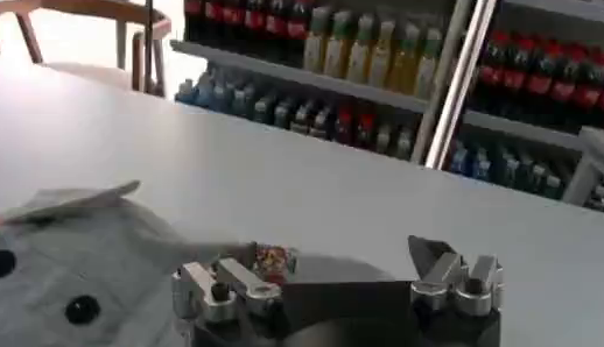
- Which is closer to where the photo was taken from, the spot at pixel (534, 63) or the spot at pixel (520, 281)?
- The spot at pixel (520, 281)
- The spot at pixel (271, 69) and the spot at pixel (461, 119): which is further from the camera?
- The spot at pixel (271, 69)
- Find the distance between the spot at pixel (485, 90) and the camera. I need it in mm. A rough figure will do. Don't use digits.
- One thousand one hundred thirty-two millimetres
